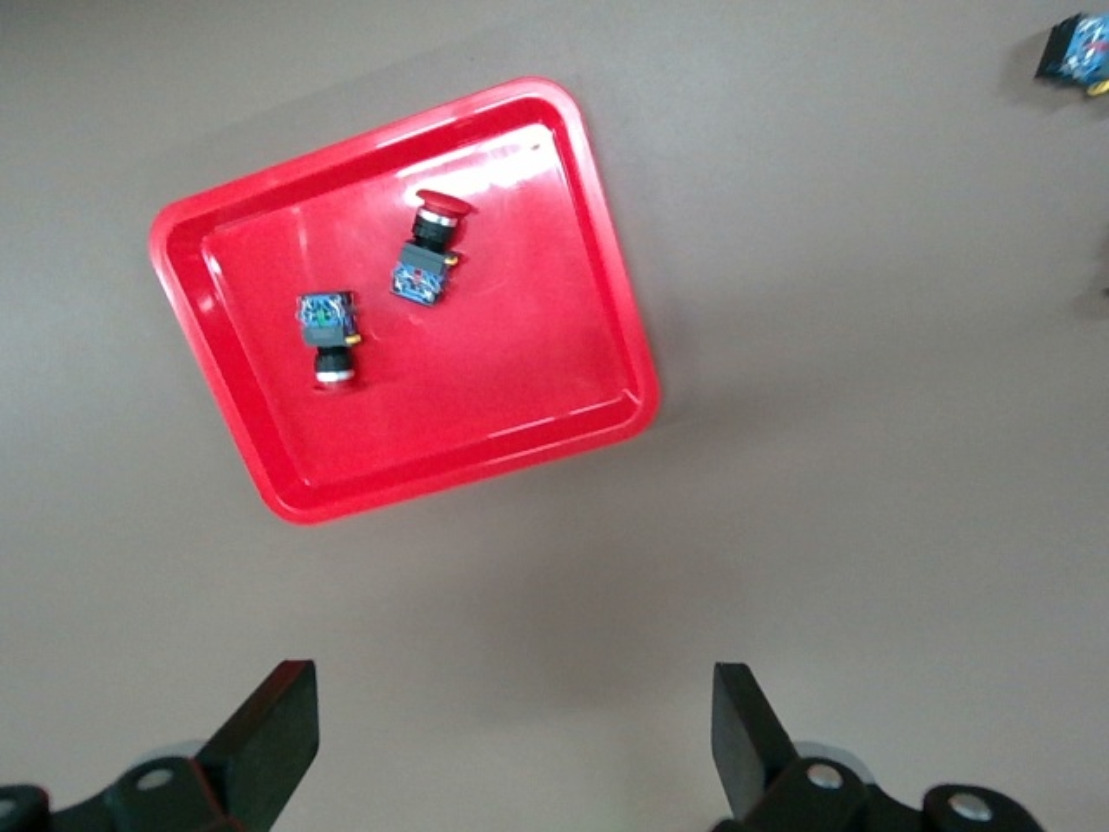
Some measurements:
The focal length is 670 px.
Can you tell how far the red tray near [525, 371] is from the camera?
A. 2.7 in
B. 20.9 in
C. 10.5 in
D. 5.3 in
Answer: B
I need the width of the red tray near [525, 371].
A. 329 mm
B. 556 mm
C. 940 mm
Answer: A
